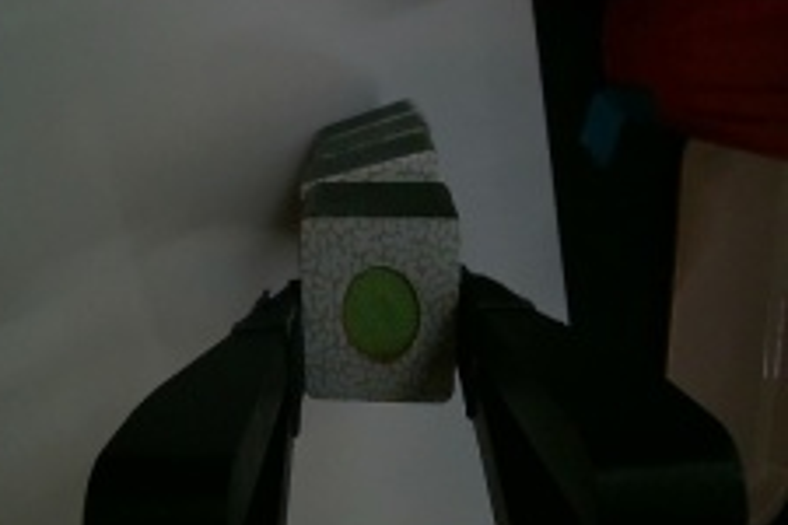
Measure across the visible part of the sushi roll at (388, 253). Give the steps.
Actual size: about 3.5 cm
Edge pixels: (299, 253), (457, 253)
Size in pixels = 457 - 299 = 158 px
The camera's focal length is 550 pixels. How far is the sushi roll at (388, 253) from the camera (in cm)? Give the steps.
Depth = focal length * actual size / size in pixels = 550 * 3.5 / 158 = 12.2 cm
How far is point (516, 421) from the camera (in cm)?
9.7
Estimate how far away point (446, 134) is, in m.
0.244
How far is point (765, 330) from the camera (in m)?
0.386
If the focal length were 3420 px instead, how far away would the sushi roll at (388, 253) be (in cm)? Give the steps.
Depth = focal length * actual size / size in pixels = 3420 * 3.5 / 158 = 75.8 cm
